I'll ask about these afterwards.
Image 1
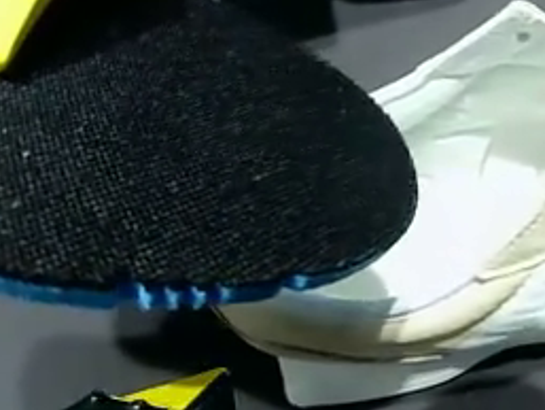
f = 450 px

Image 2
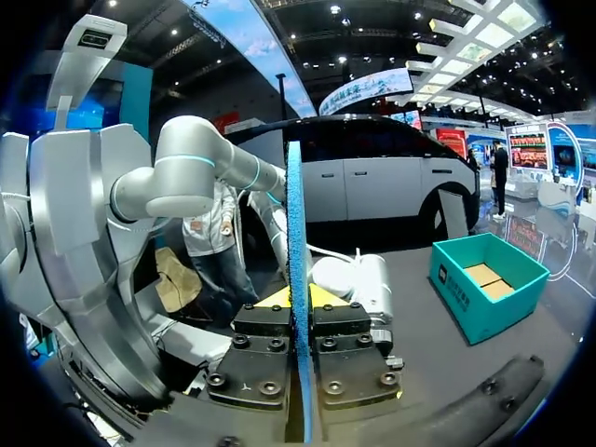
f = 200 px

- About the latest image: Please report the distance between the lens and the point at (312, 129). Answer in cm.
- Around 248.4 centimetres.
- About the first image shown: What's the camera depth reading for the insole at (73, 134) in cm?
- Around 6.3 centimetres.
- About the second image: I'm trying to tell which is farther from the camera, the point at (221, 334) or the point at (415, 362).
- The point at (221, 334).
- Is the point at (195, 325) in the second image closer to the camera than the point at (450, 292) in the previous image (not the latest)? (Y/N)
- N.
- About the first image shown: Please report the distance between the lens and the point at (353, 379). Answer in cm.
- Around 17.6 centimetres.
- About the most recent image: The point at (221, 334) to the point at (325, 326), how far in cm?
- Around 177.5 centimetres.
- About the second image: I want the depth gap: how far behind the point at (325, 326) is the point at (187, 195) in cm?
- Around 21.7 centimetres.
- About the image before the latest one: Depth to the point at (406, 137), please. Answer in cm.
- Around 15.4 centimetres.
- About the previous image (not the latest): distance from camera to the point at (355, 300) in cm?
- Around 12.0 centimetres.
